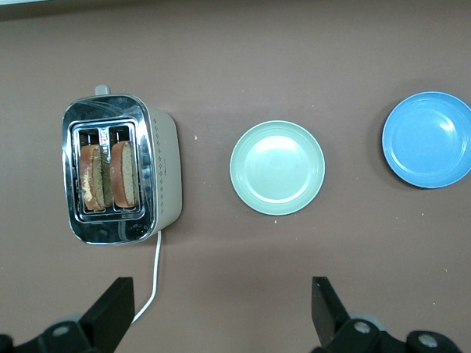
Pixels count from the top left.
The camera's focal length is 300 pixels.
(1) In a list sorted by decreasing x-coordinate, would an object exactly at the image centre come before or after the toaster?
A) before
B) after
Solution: A
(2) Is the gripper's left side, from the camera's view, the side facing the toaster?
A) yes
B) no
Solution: A
